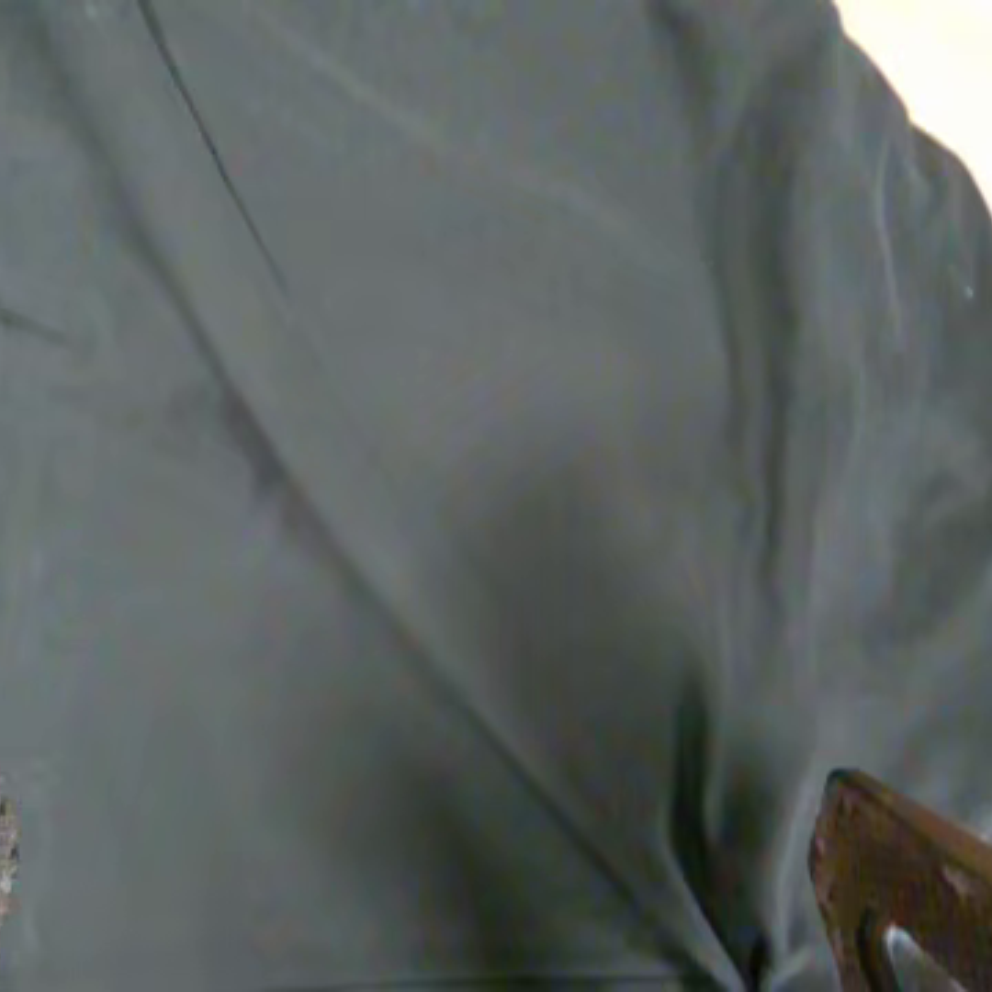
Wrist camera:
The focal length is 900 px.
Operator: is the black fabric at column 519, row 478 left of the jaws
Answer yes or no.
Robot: No
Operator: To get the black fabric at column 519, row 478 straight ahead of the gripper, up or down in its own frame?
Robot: Down
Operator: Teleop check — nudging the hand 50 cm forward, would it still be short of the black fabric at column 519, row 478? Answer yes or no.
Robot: No
